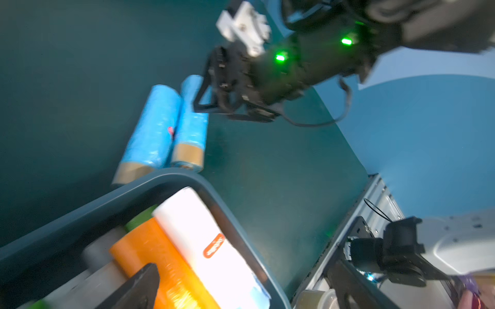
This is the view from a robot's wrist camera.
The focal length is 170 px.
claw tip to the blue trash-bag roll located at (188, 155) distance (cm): 17.3
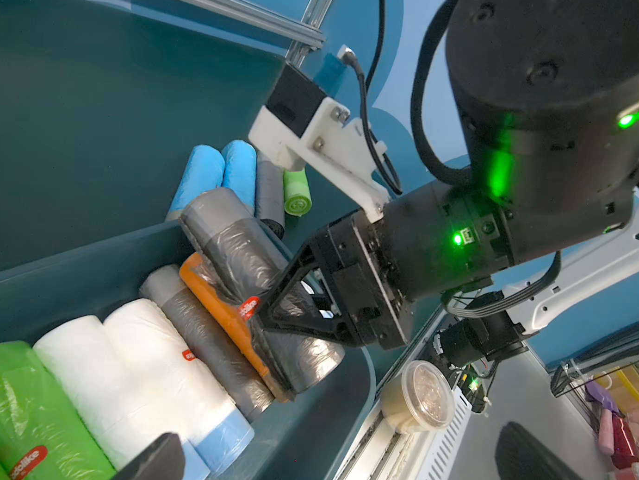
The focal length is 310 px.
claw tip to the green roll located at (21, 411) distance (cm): 20.9
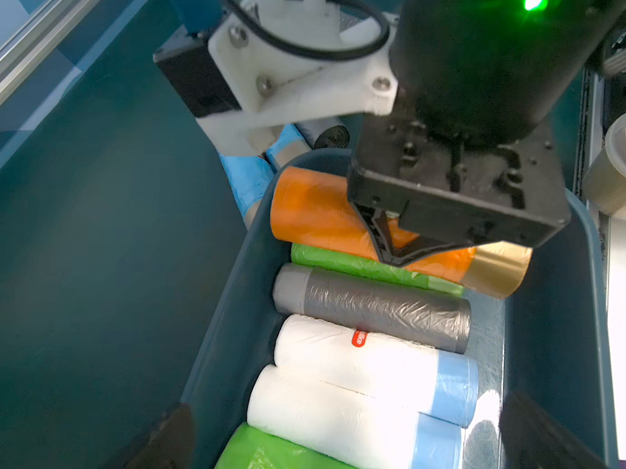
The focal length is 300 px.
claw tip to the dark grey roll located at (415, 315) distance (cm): 14.3
